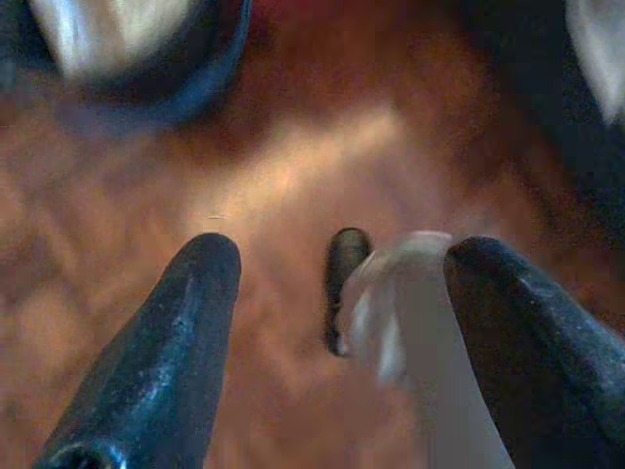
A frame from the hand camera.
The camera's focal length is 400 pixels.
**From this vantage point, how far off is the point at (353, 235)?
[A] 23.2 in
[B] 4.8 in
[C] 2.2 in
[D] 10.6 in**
A

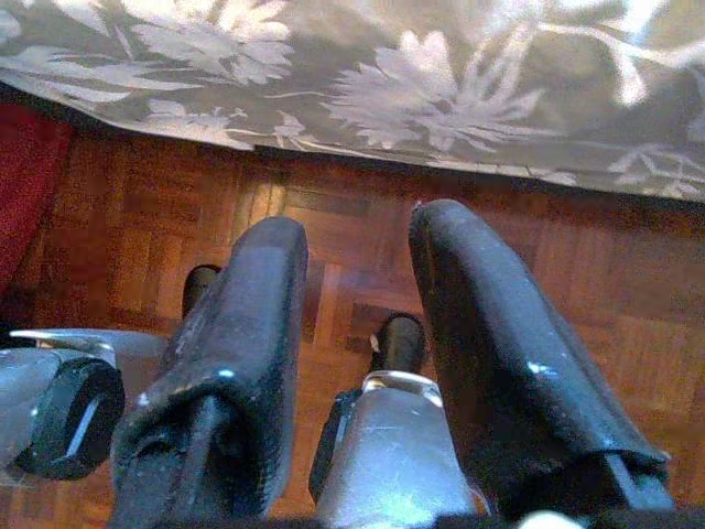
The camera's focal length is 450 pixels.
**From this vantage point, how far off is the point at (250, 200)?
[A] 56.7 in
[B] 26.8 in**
B

